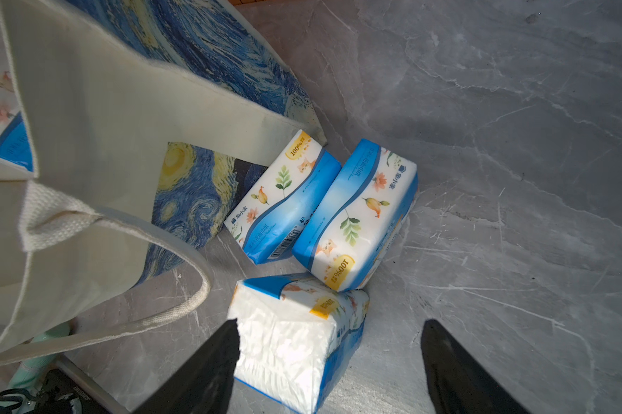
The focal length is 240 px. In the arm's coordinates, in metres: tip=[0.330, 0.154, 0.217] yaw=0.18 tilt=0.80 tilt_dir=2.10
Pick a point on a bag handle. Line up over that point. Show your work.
Bag handle: at (55, 215)
Where the gripper would land: (389, 293)
Gap right in the picture ~ -0.130 m
Gap up in the picture ~ 0.044 m
Picture right, in the arm's axes = (cos(yaw), sin(yaw)) = (cos(0.18), sin(0.18)) = (0.984, 0.179)
Picture up, in the arm's axes = (-sin(yaw), cos(yaw)) = (-0.179, 0.984)
Move = gap right * picture right + gap up * picture up = -0.130 * (0.984, 0.179) + 0.044 * (-0.179, 0.984) = (-0.136, 0.020) m
New position = tip + move = (0.330, 0.154) + (-0.136, 0.020) = (0.194, 0.174) m
Distance to move = sqrt((-0.136)**2 + 0.020**2) = 0.137 m
Lined up before the move (within 0.02 m)? 0.137 >= 0.02, so no
